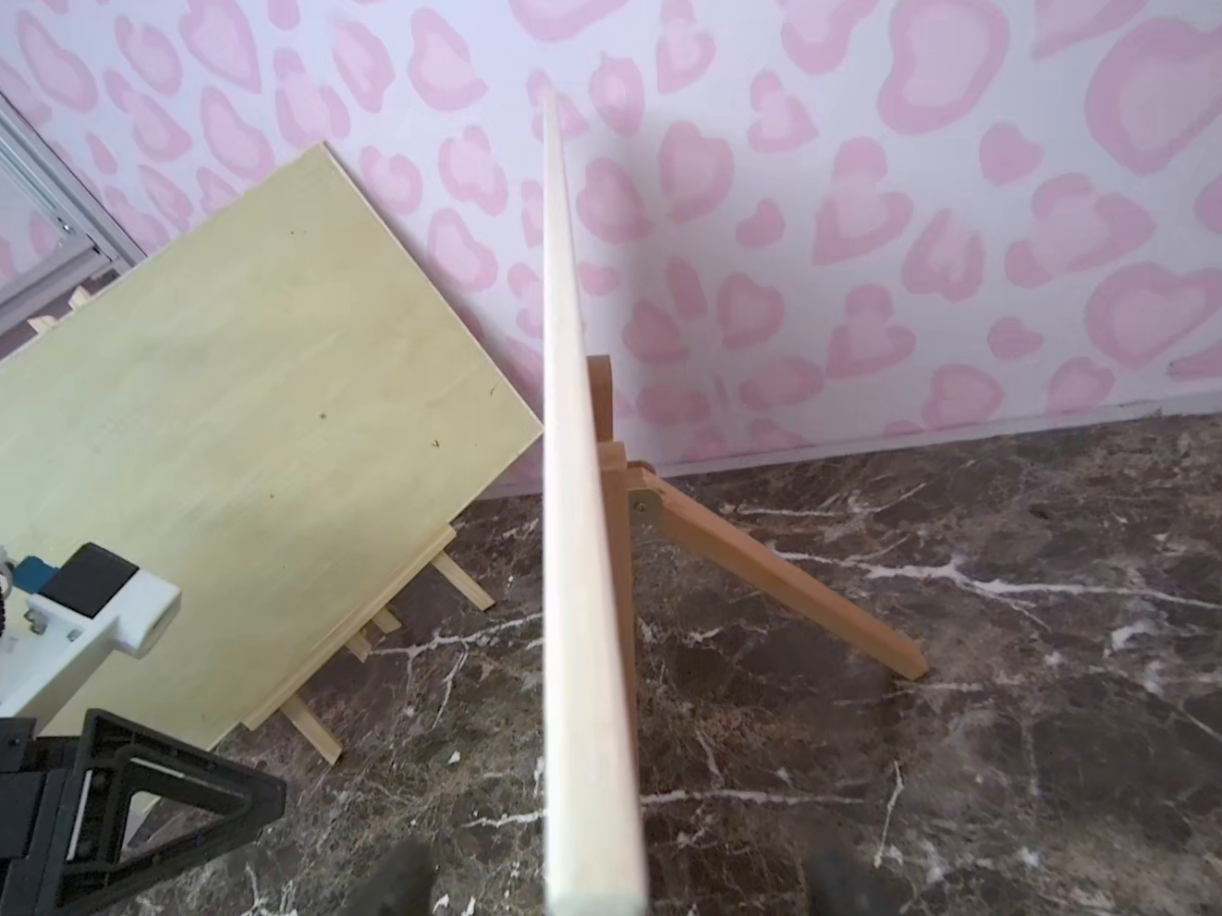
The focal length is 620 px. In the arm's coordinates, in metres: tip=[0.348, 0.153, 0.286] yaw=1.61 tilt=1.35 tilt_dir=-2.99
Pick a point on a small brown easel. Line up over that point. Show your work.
Small brown easel: pixel (738, 547)
Where the gripper would land: below the image
Gap right in the image: about 0.007 m
Gap up in the image: about 0.179 m
Image right, in the arm's axes = (cos(yaw), sin(yaw)) = (cos(1.61), sin(1.61)) = (-0.039, 0.999)
Image up, in the arm's axes = (-sin(yaw), cos(yaw)) = (-0.999, -0.039)
Move = gap right * image right + gap up * image up = 0.007 * (-0.039, 0.999) + 0.179 * (-0.999, -0.039) = (-0.179, 0.000) m
New position = tip + move = (0.348, 0.153) + (-0.179, 0.000) = (0.169, 0.153) m
Length of the move = sqrt((-0.179)^2 + 0.000^2) = 0.179 m
Lined up before moving (within 0.02 m)? 0.179 >= 0.02, so no
